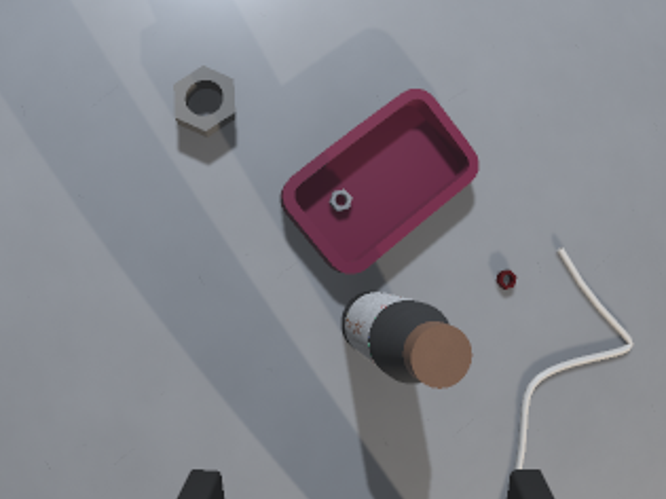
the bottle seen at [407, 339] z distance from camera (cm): 27
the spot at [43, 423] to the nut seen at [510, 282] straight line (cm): 35
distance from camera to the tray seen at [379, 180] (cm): 39
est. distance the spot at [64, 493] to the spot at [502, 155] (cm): 40
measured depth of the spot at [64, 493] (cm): 35
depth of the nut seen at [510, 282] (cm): 41
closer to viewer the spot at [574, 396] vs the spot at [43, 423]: spot at [43, 423]
